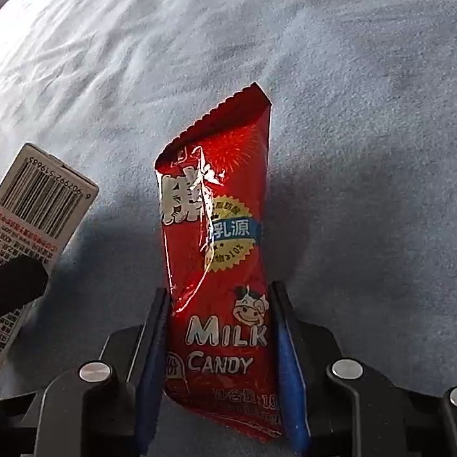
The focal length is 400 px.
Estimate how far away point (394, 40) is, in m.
0.147
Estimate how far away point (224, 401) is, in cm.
9.4
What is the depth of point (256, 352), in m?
0.096
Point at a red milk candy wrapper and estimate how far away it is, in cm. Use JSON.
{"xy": [222, 364], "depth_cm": 9.5}
